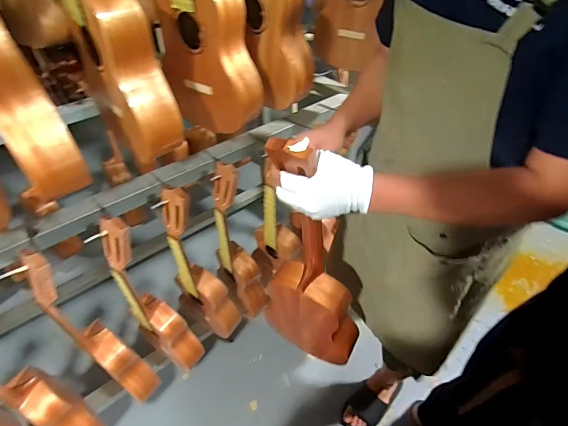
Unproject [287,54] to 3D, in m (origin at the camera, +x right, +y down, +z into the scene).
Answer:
(0.007, -0.300, 0.654)

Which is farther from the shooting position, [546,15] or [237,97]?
[237,97]

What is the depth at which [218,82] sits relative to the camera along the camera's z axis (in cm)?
62.2

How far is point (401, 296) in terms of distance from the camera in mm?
730

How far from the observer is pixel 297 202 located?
487 millimetres

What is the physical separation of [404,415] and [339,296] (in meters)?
0.752

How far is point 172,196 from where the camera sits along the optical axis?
739mm

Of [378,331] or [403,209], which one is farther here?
[378,331]

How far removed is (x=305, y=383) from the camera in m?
1.216

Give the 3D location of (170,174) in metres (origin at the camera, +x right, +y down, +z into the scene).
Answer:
(-0.276, -0.093, 0.837)

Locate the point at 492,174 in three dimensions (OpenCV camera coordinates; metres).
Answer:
(0.276, -0.051, 0.457)

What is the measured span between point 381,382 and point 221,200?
86.2cm

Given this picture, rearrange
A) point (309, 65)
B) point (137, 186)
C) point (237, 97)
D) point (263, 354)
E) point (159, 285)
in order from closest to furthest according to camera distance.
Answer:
point (237, 97) → point (309, 65) → point (137, 186) → point (263, 354) → point (159, 285)

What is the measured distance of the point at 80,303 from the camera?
1446 mm

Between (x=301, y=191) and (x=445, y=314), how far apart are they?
438 millimetres

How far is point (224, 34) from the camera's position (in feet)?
1.844

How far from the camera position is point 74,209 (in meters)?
0.775

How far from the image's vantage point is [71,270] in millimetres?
1635

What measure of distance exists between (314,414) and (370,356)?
0.275 metres

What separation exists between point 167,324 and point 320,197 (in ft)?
2.050

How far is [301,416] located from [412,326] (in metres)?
0.652

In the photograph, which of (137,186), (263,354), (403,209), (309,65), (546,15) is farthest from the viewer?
(263,354)

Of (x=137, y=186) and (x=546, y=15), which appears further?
(x=137, y=186)
